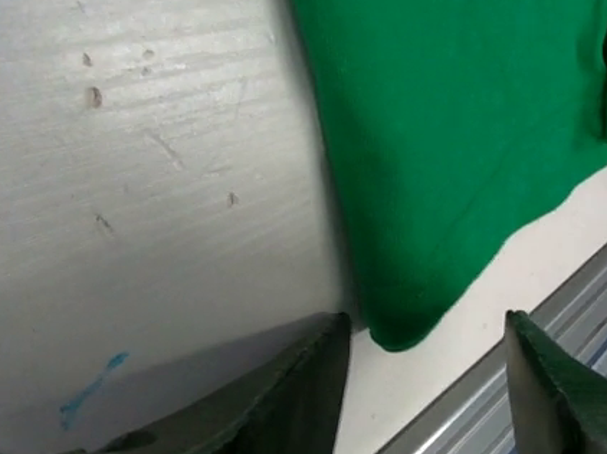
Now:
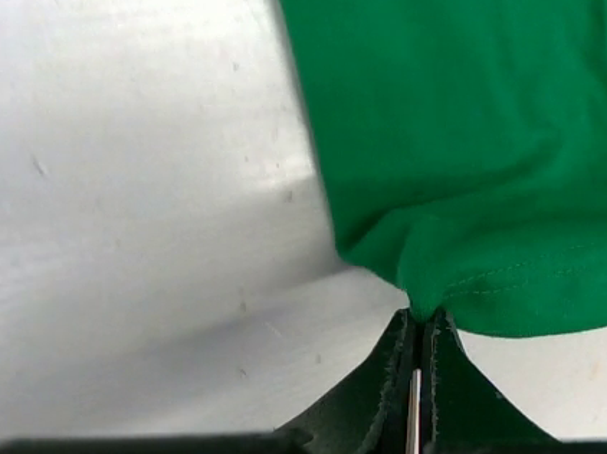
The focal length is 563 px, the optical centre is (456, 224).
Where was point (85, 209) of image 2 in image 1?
out of view
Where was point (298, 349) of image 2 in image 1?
[199, 179]
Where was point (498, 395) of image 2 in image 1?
on the gripper
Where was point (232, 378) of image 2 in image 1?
[82, 230]
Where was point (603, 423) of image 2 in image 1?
[539, 277]
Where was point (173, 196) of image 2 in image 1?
out of view
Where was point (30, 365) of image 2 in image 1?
out of view
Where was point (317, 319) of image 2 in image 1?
[228, 128]
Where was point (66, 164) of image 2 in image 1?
out of view
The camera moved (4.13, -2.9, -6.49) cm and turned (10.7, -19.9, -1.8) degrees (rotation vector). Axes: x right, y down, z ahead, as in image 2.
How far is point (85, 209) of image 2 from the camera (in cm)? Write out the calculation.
In image 1: out of view, so can't triangulate
Depth by eye ≈ 14.3 cm
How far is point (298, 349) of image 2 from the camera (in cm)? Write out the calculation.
In image 1: (199, 179)
Lens distortion: small
With the camera's turn undone = (199, 179) rotated by (-10.7, 19.9, 1.8) degrees = (410, 280)
Parallax in x = 410 - 298 = 112 px
Pixels from centre = 410 - 456 = -46 px
Depth = (focal length · move right - pixels from centre · move ahead) / parallax = (563 · 4.13 - (-46) · (-6.49)) / 112 = (2325.19 - 298.54) / 112 = 2026.65 / 112 = 18.1 cm
